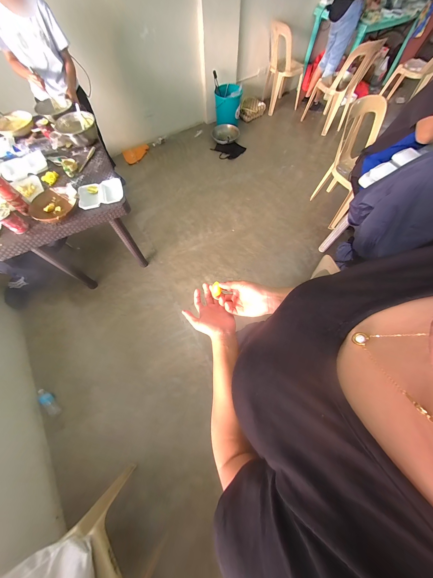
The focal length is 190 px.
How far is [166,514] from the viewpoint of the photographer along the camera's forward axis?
38.14 inches

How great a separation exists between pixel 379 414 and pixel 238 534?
0.180m

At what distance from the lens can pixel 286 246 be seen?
155.0cm

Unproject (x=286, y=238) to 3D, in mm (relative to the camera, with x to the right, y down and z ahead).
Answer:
(575, -417, 1576)

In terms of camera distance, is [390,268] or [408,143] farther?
[408,143]

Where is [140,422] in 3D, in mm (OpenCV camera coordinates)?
(-440, 769, 1106)

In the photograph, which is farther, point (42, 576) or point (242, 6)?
point (242, 6)

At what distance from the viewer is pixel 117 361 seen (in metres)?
1.244

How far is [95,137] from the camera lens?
109.7 cm

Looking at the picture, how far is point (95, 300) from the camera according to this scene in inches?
56.88

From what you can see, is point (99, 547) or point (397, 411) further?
point (99, 547)

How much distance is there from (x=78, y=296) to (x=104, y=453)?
3.251 feet

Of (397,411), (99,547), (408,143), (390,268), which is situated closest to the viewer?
(397,411)

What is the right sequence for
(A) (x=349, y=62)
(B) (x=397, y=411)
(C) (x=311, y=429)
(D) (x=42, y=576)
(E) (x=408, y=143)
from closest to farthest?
(B) (x=397, y=411)
(C) (x=311, y=429)
(D) (x=42, y=576)
(E) (x=408, y=143)
(A) (x=349, y=62)

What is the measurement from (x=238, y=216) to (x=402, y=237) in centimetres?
113.8

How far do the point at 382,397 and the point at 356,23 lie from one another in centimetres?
249.2

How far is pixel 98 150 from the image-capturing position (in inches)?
42.95

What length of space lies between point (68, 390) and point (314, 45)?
3.246 m

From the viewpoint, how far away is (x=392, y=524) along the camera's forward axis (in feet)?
0.368

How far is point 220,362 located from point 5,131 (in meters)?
1.711

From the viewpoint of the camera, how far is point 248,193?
1.718 metres

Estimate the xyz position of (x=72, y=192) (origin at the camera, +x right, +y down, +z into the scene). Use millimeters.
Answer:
(-699, -467, 930)

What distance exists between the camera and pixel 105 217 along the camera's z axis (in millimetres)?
983
